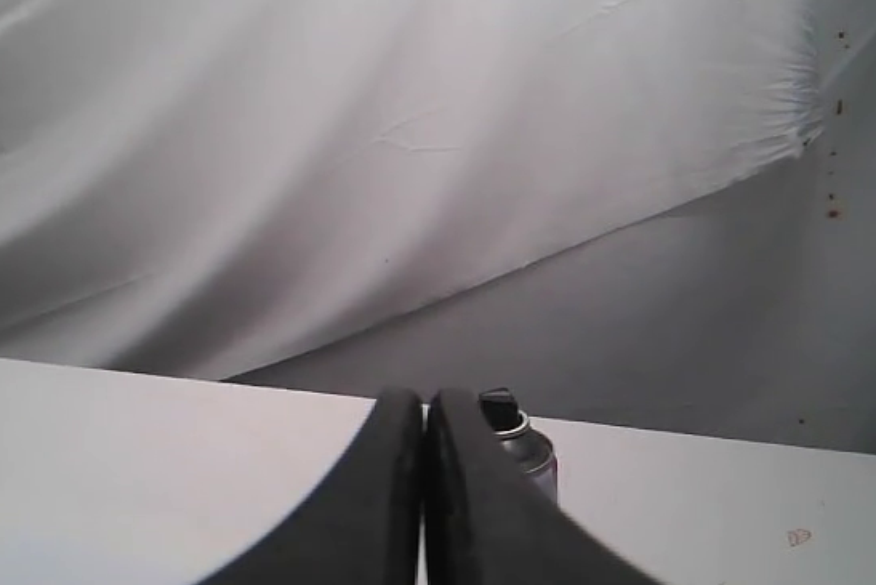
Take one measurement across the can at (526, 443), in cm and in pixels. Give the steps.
Real size ≈ 6.0 cm
Endpoints: (483, 391), (556, 480)
Size in the image = √((556 − 483)² + (480 − 391)²) = 115 px
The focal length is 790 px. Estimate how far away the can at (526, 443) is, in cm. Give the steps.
Depth = focal length × real size ÷ size in the image = 790 × 6.0 ÷ 115 = 41.2 cm
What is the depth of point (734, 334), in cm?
94.9
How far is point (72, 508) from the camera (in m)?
0.640
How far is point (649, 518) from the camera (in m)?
0.580
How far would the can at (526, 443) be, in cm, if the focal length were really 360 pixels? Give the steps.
Depth = focal length × real size ÷ size in the image = 360 × 6.0 ÷ 115 = 18.8 cm
